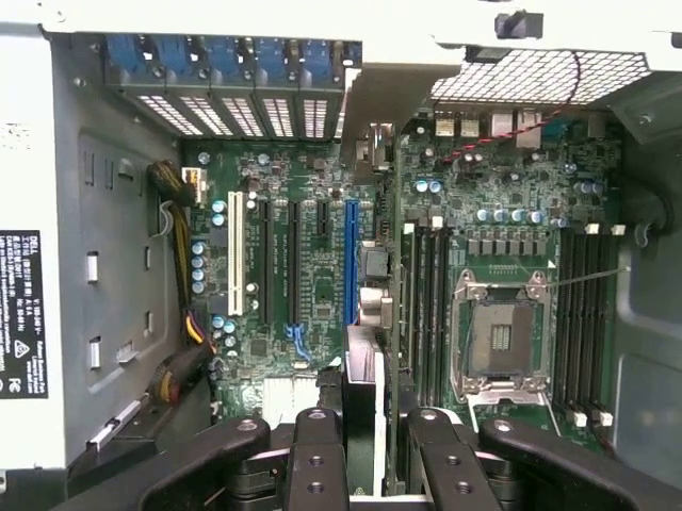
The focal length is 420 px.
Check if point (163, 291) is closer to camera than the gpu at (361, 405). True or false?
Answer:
false
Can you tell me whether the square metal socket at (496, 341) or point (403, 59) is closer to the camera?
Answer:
point (403, 59)
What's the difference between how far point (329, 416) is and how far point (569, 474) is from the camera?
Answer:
0.9 inches
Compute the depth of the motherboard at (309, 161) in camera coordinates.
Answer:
12.0 inches
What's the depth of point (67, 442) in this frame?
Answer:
6.5 inches
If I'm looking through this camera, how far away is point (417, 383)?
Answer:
12.4 inches
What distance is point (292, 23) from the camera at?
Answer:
5.9 inches
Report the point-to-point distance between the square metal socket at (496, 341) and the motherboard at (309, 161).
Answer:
7.7 inches
